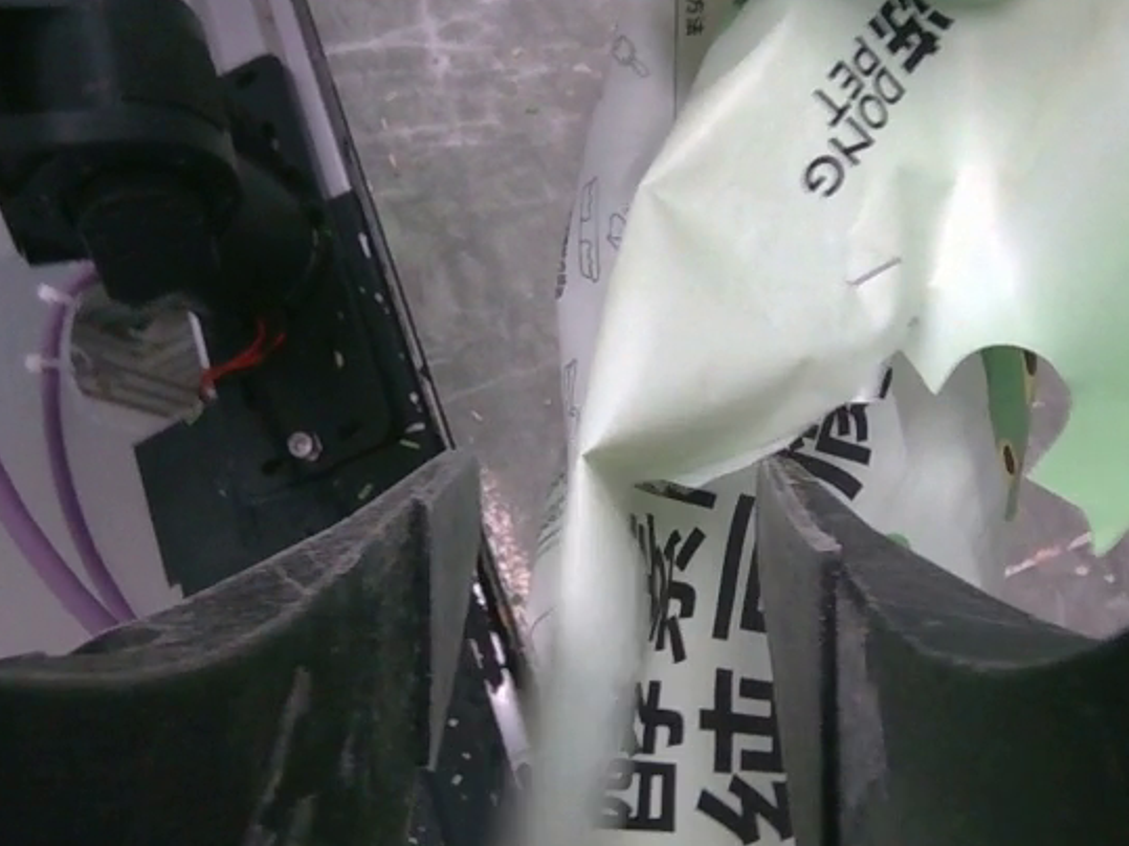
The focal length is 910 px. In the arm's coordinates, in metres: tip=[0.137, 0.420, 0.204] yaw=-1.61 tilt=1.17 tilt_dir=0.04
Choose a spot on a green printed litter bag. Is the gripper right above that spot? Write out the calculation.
Green printed litter bag: at (1075, 156)
Going straight down, the gripper lands at: (616, 480)
Error right in the image ≈ 0.079 m
Error up in the image ≈ 0.054 m
Image right, in the arm's axes = (cos(yaw), sin(yaw)) = (cos(-1.61), sin(-1.61)) = (-0.039, -0.999)
Image up, in the arm's axes = (-sin(yaw), cos(yaw)) = (0.999, -0.039)
Move = error right · image right + error up · image up = 0.079 · (-0.039, -0.999) + 0.054 · (0.999, -0.039) = (0.051, -0.081) m
New position = tip + move = (0.137, 0.420) + (0.051, -0.081) = (0.188, 0.339) m
Distance to move = √(0.051² + (-0.081)²) = 0.096 m
Lined up (within 0.02 m)? 0.096 ≥ 0.02, so no
